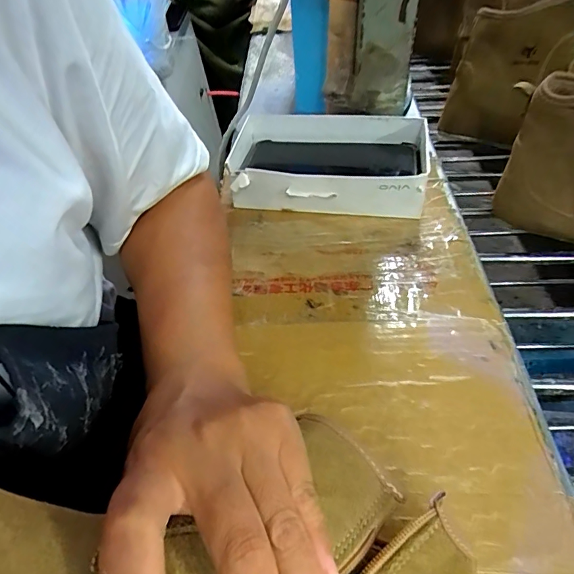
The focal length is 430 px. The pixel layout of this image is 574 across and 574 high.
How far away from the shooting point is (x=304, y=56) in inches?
19.58

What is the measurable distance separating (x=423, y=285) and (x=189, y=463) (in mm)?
254

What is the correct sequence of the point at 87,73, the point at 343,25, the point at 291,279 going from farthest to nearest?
the point at 343,25 → the point at 291,279 → the point at 87,73

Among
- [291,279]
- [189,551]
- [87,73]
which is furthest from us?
[291,279]

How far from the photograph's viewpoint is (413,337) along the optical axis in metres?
0.322

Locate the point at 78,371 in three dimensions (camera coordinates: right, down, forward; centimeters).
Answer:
(-10.8, 4.4, 22.4)

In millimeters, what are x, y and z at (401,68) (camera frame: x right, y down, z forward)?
(110, -209, 415)

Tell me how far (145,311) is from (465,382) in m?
0.216

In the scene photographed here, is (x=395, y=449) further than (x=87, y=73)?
Yes

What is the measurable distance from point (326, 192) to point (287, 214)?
0.049 meters

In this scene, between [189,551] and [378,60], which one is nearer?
[189,551]

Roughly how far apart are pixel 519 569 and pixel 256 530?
15.8cm

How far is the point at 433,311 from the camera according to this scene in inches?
13.35

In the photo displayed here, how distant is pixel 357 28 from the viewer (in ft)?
1.332

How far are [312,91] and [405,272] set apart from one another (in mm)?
254

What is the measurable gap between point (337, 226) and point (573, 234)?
0.712 feet

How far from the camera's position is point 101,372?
0.246 meters

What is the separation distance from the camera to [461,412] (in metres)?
0.275

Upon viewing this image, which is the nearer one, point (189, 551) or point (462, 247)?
point (189, 551)

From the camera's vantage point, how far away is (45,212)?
18.6cm

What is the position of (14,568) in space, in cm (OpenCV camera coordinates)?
(-7.8, 8.0, 12.4)

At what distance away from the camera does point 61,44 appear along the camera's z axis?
0.184 meters

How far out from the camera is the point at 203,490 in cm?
15.7
